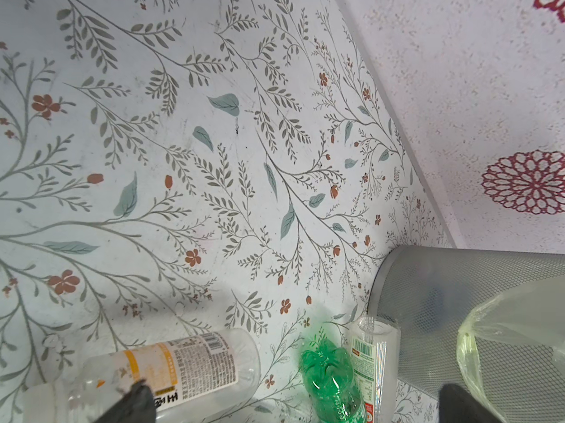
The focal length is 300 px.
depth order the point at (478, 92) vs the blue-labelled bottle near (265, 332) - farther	not in the image
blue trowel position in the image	no blue trowel in view
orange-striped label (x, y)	(175, 368)
